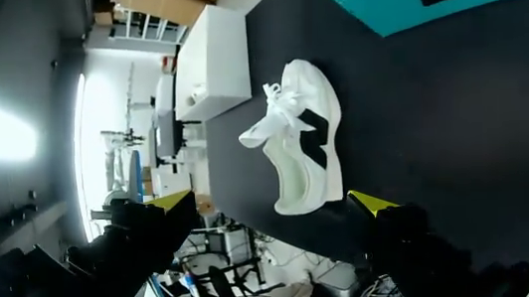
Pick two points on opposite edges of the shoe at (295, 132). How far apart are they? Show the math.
Actual size ≈ 24.1 cm
Opposite edges: (271, 86), (331, 200)
Apparent size = sqrt((331 - 271)^2 + (200 - 86)^2) = 129 px
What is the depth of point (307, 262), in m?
1.370
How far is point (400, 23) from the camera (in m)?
0.247
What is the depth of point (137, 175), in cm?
20.9
